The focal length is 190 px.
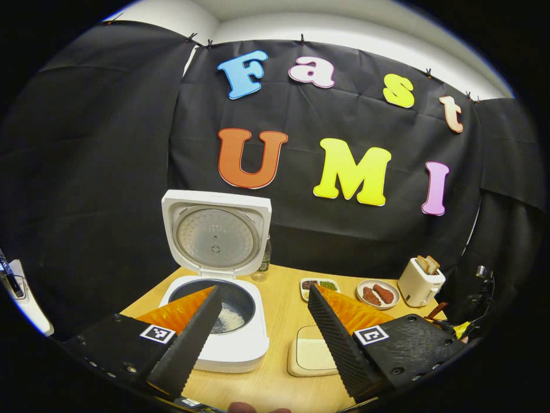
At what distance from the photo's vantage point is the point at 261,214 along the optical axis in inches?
14.49

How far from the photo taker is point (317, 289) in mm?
134

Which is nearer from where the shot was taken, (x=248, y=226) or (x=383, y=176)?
(x=248, y=226)

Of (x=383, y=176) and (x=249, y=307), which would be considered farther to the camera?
(x=383, y=176)

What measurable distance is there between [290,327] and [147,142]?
947 millimetres

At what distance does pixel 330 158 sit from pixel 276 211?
345 mm

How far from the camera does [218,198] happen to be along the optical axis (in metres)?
0.35

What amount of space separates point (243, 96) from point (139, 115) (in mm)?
486

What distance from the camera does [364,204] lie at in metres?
0.76

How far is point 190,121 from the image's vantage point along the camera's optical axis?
2.467ft

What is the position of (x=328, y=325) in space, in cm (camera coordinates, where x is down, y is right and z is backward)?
(8.3, 3.4, -9.2)

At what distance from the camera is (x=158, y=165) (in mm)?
729

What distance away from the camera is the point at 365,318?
0.277ft

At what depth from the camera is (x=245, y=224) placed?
381mm

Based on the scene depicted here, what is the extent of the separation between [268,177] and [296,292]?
1.746 feet

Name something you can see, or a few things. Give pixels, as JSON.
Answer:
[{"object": "white rice cooker", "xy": [217, 341]}]

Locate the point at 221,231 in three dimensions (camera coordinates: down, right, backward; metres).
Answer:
(0.061, -0.114, -0.385)
